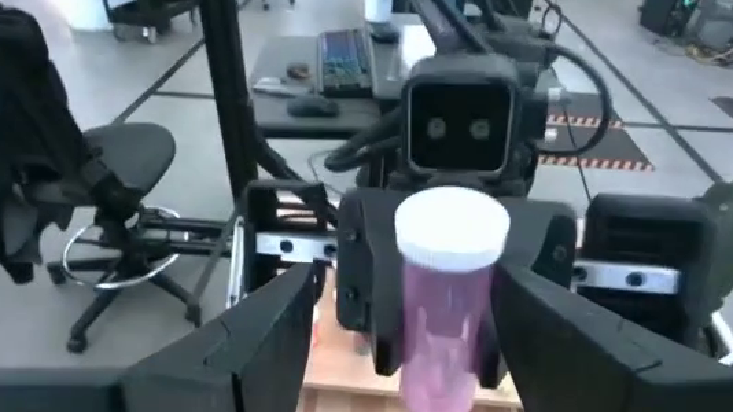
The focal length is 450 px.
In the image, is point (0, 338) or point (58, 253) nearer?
point (0, 338)

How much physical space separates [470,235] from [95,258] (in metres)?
1.965

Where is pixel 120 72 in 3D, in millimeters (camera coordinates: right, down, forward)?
(-1840, -1000, 3282)

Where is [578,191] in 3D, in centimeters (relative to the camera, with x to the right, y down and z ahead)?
(113.4, -7.8, 237.9)

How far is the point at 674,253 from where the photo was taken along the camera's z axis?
0.572ft

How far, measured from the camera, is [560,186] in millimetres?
2417

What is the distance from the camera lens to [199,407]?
5.1 centimetres

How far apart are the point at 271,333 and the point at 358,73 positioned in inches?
44.62

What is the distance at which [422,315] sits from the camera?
0.104m

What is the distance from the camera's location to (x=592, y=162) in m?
2.617

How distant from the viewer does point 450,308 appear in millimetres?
101

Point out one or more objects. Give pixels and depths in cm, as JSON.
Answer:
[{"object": "bottle", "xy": [446, 298], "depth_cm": 10.0}]

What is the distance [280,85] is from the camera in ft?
3.759

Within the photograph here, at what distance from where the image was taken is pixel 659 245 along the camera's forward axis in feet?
0.575

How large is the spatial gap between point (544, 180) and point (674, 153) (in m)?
0.991

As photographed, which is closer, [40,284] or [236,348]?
[236,348]

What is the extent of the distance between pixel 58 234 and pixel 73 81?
181.9cm

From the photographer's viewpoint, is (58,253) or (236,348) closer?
(236,348)
